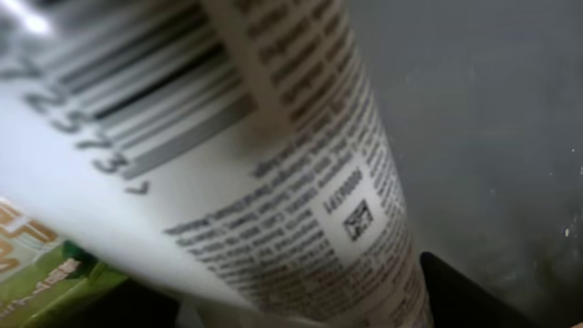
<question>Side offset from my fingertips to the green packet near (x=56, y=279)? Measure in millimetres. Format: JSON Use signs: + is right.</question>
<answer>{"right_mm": -54}</answer>
